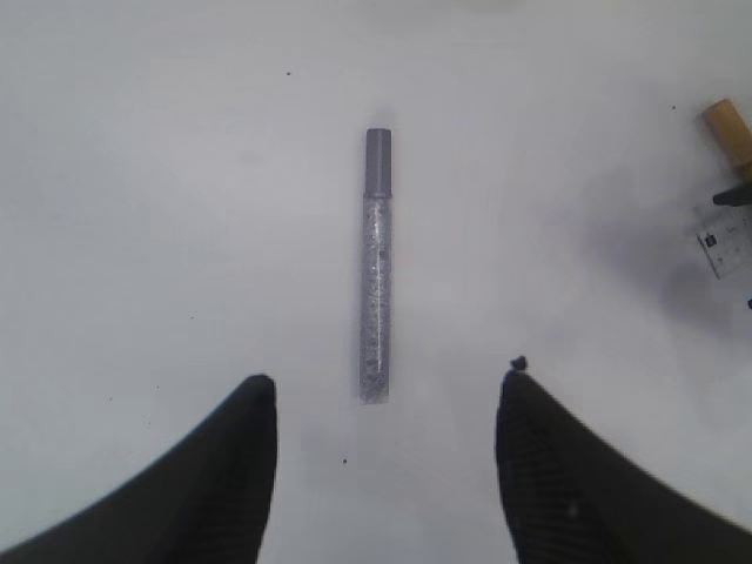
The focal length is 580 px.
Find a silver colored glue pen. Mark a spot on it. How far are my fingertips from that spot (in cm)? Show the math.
Where the fingertips would meet: pixel (389, 433), depth ~ 12.0 cm
Silver colored glue pen: pixel (377, 196), depth ~ 26.9 cm
Forward = object depth - fingertip depth = 26.9 - 12.0 = 14.9 cm
Right of the fingertips ~ -0.2 cm
Down from the fingertips ~ -6.6 cm
Total distance = sqrt(forward**2 + right**2 + down**2) = sqrt(14.9**2 + (-0.2)**2 + (-6.6)**2) = 16.3 cm
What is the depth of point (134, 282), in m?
0.269
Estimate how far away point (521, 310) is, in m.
0.287
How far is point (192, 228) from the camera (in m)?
0.271
